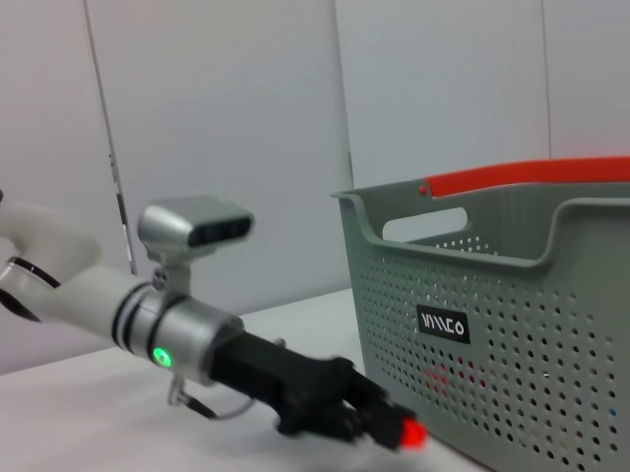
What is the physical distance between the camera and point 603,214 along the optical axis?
299mm

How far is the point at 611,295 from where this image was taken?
31.0cm

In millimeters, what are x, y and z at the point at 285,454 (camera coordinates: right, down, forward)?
(-28, 175, 485)

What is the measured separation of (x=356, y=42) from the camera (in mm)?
933

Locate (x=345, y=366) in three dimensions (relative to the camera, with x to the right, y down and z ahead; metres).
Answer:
(0.017, 0.090, 0.420)

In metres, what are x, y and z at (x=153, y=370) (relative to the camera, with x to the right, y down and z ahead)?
(-0.204, 0.161, 0.729)

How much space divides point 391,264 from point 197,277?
501mm

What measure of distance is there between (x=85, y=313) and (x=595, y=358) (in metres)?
0.363

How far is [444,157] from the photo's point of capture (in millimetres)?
803

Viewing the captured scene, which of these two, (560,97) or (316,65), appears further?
(316,65)

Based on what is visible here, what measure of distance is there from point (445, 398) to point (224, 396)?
262mm

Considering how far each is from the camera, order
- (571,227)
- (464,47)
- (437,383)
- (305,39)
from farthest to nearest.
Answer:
(305,39) → (464,47) → (437,383) → (571,227)

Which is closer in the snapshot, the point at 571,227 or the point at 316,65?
the point at 571,227

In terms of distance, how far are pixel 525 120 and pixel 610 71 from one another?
0.371ft

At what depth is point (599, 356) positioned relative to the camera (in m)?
0.324

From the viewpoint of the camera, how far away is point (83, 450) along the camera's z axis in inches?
21.27

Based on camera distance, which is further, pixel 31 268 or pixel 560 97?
pixel 560 97

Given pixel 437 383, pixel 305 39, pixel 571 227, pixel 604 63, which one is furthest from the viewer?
pixel 305 39

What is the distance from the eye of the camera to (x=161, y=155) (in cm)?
87.1

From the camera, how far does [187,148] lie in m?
0.885

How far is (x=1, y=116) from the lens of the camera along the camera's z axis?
781mm

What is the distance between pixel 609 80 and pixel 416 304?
320mm

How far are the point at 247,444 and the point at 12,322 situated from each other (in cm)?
47.0
